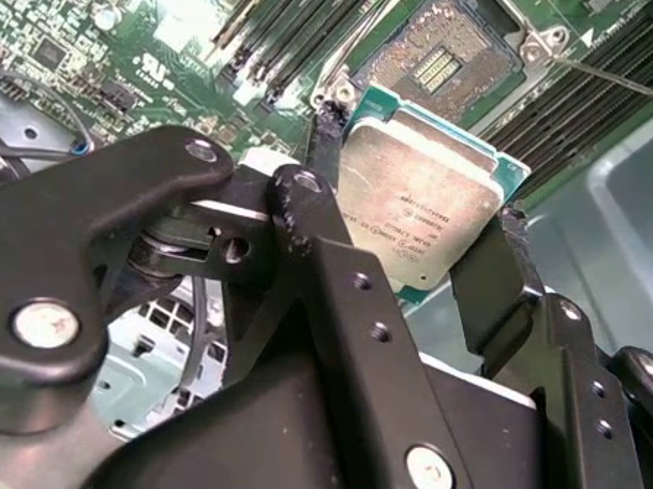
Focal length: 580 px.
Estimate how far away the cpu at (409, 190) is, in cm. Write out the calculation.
True size ≈ 4.2 cm
Edges: (343, 140), (475, 239)
Size in the image = √((475 - 343)² + (239 - 140)²) = 165 px
Depth = focal length × true size / size in the image = 580 × 4.2 / 165 = 14.8 cm
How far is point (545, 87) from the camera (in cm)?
26.5
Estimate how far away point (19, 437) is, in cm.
6.1
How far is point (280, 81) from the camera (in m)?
0.26
